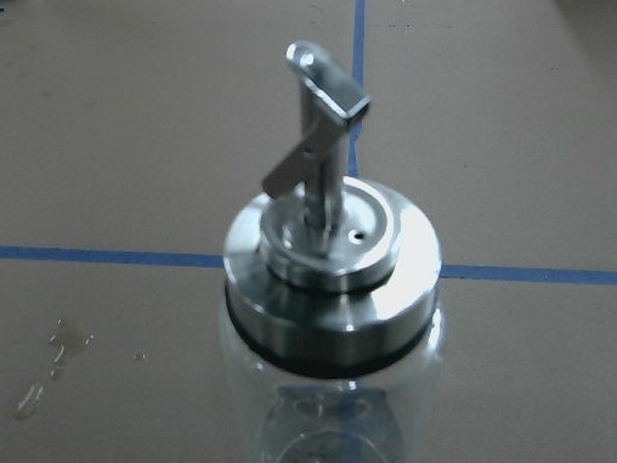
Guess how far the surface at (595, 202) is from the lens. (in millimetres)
381 mm.
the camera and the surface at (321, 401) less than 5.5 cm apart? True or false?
False.
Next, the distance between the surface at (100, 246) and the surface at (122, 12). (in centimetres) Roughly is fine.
35 cm.
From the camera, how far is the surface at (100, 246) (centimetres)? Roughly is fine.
36 cm.
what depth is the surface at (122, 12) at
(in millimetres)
600 mm.
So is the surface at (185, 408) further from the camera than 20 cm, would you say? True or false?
True.
